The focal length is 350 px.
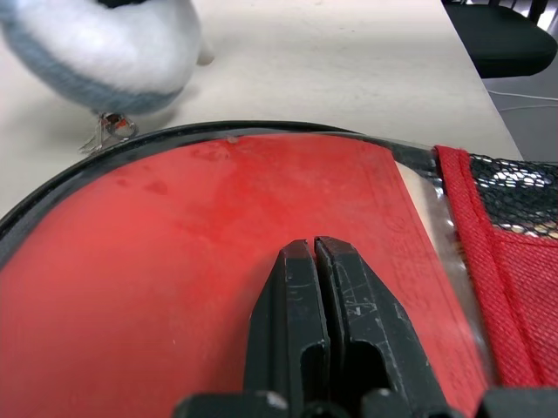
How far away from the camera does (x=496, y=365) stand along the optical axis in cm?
8.5

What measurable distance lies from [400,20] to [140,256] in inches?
11.29

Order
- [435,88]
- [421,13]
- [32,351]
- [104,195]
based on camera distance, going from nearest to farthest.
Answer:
[32,351], [104,195], [435,88], [421,13]

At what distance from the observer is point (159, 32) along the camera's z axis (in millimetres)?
146

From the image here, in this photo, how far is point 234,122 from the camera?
156mm

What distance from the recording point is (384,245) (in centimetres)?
11.0

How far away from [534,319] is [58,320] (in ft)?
0.433

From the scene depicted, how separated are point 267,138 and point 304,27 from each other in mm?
170

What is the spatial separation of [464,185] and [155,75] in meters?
0.136

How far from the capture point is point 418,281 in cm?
10.0

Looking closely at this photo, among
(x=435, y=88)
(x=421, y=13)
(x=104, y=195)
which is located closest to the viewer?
(x=104, y=195)

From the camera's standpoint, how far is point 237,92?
20.3 centimetres

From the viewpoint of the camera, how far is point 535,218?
116mm

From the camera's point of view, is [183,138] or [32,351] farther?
[183,138]

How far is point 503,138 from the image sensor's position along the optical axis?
17.6 centimetres

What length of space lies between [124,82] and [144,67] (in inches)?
0.42

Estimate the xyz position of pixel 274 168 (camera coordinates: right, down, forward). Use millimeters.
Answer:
(-1, -16, 135)

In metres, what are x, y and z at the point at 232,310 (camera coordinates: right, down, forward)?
(-0.013, 0.028, 0.095)

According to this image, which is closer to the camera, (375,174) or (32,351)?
(32,351)

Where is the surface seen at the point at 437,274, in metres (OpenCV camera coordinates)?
(0.048, 0.019, 0.102)

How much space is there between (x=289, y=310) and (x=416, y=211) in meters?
0.073

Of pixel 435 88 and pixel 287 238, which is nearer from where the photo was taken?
pixel 287 238

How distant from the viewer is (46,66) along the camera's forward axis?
0.413ft
